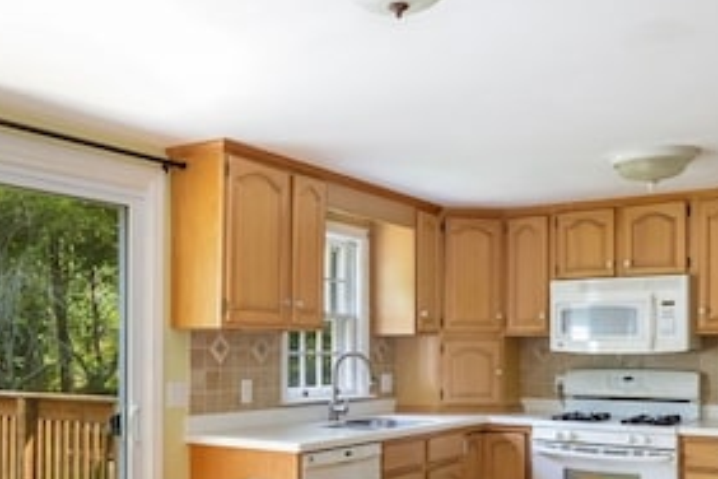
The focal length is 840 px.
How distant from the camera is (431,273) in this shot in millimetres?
5149

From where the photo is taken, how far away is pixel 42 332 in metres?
3.09

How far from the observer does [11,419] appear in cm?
295

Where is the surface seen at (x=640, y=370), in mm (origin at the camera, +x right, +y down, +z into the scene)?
(1683, 804, 5172)

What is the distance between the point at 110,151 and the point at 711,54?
2.13m

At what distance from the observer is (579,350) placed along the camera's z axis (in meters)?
5.01

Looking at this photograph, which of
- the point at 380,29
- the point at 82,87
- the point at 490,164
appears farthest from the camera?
the point at 490,164

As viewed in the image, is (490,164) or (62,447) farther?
(490,164)

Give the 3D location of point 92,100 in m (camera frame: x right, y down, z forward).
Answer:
(-0.94, -0.48, 2.96)

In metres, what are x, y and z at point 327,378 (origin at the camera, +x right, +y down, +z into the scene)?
(-0.19, 0.80, 4.76)

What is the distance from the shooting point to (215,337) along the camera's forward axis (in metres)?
3.83

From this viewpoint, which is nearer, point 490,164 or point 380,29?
point 380,29

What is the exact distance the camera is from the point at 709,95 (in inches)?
120

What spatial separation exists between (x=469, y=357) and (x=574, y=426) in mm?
893

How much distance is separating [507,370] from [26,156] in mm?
3465

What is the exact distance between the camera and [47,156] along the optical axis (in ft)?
10.1

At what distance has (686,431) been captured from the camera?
435 cm

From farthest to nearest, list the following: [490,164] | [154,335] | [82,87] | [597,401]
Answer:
[597,401]
[490,164]
[154,335]
[82,87]

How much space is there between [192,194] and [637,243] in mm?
2686

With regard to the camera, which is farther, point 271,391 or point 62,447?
point 271,391

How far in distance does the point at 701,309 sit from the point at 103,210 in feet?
10.7

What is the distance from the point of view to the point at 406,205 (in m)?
4.95

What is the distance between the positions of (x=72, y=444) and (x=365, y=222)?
231cm
